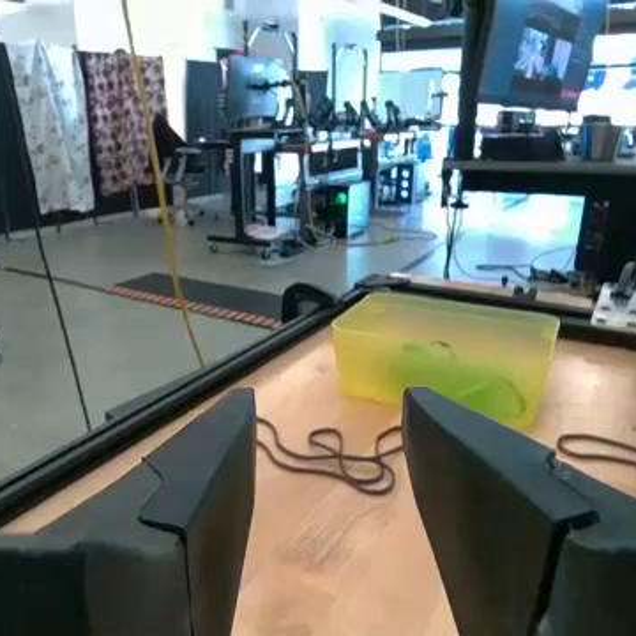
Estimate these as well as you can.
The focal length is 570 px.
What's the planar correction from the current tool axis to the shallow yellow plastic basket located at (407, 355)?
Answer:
right 99 millimeters; down 136 millimeters
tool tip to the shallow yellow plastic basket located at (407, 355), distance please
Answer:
391 millimeters
